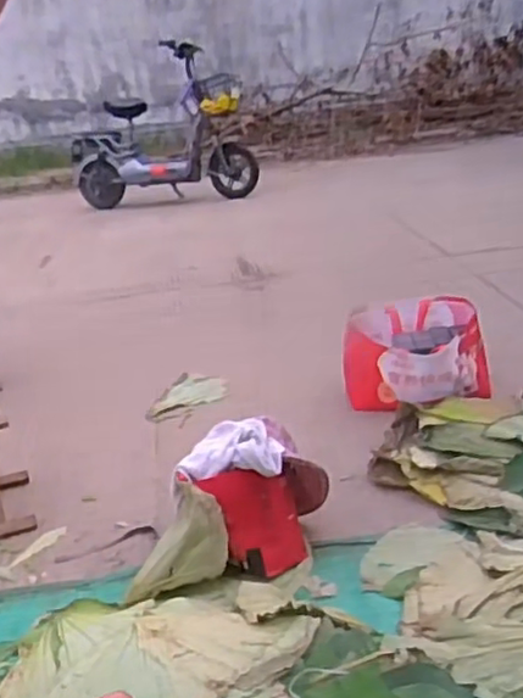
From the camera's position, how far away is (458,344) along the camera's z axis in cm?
209.0

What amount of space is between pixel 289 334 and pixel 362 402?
0.474 m

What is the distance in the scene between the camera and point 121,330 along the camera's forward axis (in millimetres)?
2599

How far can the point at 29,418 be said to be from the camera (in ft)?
7.322

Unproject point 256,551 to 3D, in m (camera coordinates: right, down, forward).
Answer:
(-0.009, 0.404, 1.497)

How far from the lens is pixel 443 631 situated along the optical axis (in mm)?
1252

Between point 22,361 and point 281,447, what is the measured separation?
3.996ft

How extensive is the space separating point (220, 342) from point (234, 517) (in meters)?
1.115

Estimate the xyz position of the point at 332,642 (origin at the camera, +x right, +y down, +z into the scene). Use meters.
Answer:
(0.113, 0.467, 1.180)

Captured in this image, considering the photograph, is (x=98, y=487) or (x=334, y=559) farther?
(x=98, y=487)

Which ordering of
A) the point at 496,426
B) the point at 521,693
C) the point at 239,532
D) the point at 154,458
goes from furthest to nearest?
the point at 154,458
the point at 496,426
the point at 239,532
the point at 521,693

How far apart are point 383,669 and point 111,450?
1.175 metres

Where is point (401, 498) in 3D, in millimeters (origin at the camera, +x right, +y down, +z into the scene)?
(319, 344, 1741)

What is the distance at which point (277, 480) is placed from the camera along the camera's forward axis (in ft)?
4.934

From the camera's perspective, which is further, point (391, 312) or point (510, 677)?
point (391, 312)

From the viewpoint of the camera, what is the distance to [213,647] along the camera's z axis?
1.157 meters

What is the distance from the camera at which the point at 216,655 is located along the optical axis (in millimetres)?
1134

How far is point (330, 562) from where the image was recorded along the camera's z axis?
1.558 meters

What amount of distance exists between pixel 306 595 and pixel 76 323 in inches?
57.50

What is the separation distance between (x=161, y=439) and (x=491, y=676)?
123.3 cm

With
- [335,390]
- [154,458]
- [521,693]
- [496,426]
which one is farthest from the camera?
[335,390]

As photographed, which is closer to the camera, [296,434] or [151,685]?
[151,685]

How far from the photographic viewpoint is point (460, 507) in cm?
168.3
